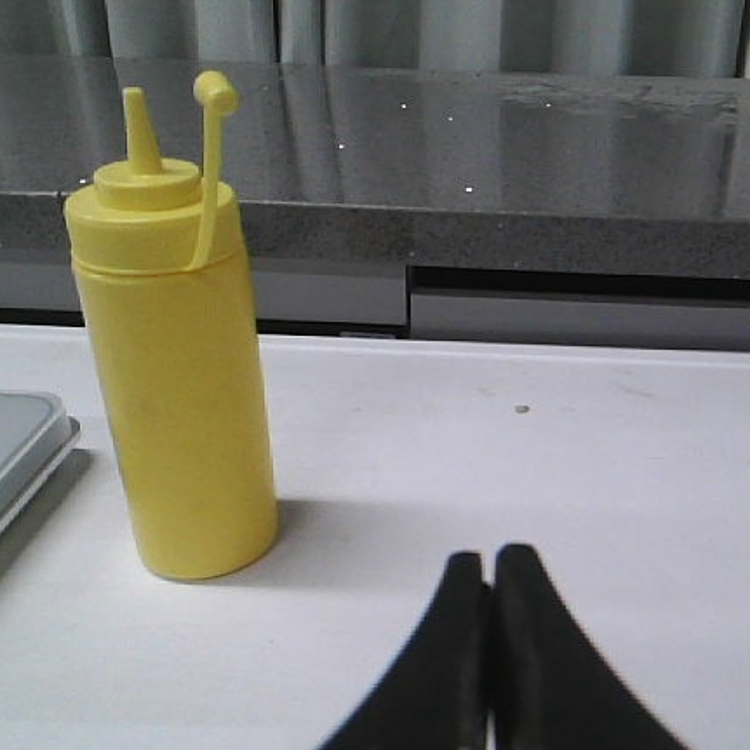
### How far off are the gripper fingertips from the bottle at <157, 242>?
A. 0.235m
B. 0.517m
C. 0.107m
A. 0.235m

